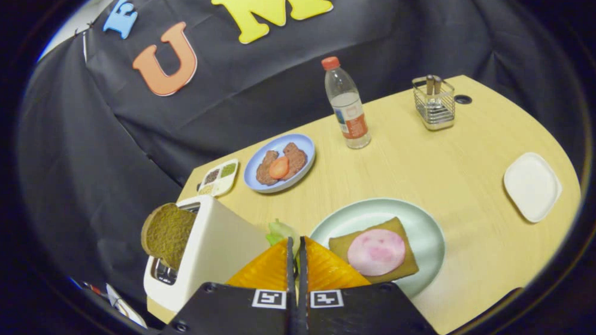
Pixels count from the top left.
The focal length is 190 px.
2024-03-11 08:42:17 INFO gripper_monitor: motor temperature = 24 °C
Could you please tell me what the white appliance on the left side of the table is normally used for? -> It is normally used for toasting slices of bread.
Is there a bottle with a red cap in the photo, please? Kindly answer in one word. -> Yes
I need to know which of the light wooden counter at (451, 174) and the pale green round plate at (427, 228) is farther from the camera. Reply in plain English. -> Between the pale green round plate at (427, 228) and the light wooden counter at (451, 174), the one that lies farther from the camera is the light wooden counter.
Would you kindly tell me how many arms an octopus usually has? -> Eight arms
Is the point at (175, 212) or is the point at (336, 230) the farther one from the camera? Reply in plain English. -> Checking the point at (175, 212) against the point at (336, 230), the farther from the camera turns out to be the point at (336, 230).
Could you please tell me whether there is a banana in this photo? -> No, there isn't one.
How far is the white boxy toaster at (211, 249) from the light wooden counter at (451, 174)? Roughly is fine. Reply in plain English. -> A straight line from the white boxy toaster at (211, 249) to the light wooden counter at (451, 174) would be 404 mm long.
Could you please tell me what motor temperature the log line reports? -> 24 °C
